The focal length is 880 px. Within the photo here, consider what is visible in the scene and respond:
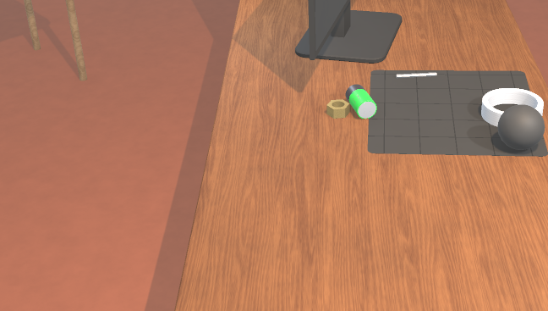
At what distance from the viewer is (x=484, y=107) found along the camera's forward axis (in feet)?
4.525

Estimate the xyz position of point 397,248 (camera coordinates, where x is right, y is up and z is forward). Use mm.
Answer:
(156, -118, 1119)

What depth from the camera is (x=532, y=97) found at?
139.9cm

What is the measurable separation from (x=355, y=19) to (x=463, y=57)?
0.247 meters

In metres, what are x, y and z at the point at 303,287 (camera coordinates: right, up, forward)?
(0.035, -0.159, 1.063)

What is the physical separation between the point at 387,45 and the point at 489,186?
0.473 meters

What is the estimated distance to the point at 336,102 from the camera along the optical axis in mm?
1431

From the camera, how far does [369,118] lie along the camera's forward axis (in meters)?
1.410

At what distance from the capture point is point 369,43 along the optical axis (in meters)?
1.632

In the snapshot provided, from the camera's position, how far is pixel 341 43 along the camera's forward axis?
1639 millimetres

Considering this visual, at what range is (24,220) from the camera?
2.467m

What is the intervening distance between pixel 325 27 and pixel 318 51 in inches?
1.99

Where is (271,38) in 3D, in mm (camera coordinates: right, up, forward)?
(-6, 226, 1699)

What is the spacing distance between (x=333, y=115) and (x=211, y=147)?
0.676ft

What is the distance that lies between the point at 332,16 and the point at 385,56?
143 millimetres

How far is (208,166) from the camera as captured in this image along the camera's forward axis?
4.296 ft

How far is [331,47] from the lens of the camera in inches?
63.96

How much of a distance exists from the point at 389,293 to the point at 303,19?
84.9cm
